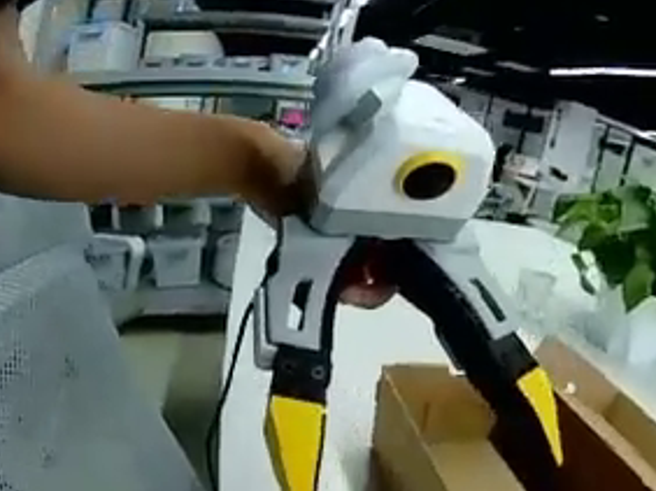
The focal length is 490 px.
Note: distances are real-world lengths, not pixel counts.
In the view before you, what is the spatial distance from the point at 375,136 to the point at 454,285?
8.5 cm

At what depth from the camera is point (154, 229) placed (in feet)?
9.62

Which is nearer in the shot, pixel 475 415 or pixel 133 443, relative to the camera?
pixel 133 443

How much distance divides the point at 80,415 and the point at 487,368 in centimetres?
24.2

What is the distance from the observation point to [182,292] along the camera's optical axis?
2701 millimetres

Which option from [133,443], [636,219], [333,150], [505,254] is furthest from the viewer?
[505,254]

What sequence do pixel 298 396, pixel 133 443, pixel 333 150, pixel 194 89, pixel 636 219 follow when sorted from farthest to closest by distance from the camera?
pixel 194 89, pixel 636 219, pixel 133 443, pixel 333 150, pixel 298 396

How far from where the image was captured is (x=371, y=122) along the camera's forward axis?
0.641 ft

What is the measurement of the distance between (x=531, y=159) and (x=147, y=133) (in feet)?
20.34

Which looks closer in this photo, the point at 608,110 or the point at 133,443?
the point at 133,443

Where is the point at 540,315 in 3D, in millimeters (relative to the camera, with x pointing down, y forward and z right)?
(124, 853, 396)

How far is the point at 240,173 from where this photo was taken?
27.3cm

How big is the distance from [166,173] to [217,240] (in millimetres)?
2649

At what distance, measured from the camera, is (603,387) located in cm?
47.7

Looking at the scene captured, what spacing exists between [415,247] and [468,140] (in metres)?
0.06

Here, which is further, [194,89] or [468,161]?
[194,89]

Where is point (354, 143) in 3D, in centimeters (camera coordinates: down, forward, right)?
(-4.2, 20.0, 0.9)

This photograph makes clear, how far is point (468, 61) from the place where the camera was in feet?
20.08

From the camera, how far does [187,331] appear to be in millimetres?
2611

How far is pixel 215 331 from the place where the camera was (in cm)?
262.0

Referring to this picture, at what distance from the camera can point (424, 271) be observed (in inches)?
9.32

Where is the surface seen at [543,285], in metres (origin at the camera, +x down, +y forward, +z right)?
(0.064, 0.832, 0.387)

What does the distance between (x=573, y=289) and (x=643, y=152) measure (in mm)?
5287
